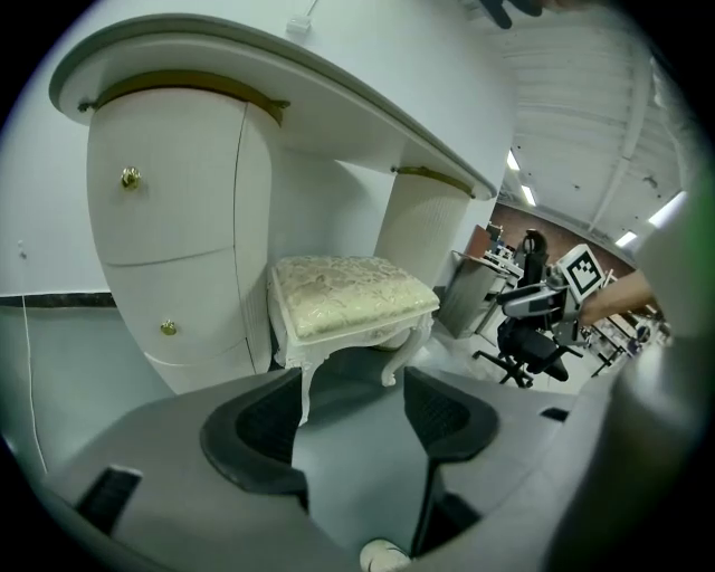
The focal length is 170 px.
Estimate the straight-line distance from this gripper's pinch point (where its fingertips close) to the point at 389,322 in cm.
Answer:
22.1

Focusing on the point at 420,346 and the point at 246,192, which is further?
the point at 420,346

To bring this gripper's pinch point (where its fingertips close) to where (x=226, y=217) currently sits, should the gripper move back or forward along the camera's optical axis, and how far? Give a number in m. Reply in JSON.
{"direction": "forward", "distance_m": 0.110}

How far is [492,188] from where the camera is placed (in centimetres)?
40.6

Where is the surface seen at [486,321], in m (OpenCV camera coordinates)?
(1.410, 0.391, 1.577)

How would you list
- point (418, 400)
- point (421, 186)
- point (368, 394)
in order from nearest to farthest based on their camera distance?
point (418, 400), point (421, 186), point (368, 394)

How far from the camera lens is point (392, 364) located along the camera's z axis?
0.56 metres

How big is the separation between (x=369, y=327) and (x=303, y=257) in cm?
25.1

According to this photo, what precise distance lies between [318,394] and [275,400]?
23.07 inches

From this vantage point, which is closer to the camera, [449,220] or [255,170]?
[255,170]

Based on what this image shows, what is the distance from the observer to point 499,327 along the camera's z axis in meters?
1.09

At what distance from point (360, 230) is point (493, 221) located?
6.83 meters

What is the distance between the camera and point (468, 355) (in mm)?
1319

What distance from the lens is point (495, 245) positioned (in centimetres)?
292.8

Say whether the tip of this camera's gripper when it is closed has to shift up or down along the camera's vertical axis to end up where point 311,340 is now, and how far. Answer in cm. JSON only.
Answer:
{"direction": "down", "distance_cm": 2.8}

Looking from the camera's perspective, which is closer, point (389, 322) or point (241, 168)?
point (241, 168)

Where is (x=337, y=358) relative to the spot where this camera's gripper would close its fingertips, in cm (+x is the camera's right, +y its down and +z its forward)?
(-9.5, 25.9, 58.2)

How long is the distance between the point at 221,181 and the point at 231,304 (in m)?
0.23

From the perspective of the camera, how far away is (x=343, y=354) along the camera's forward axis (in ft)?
2.35

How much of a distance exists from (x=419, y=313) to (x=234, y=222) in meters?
0.42

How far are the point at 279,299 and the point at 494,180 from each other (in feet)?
6.78

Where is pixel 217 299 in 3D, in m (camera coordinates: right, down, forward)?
(-0.260, 0.026, 0.259)

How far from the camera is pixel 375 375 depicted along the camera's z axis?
2.154 ft

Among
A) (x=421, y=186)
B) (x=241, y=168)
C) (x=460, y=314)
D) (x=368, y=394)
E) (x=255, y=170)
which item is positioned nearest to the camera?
(x=241, y=168)

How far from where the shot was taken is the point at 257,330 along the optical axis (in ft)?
1.31

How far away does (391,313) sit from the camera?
32.0 cm

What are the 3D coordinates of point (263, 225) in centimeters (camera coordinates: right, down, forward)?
(-21.0, -13.4, 33.2)
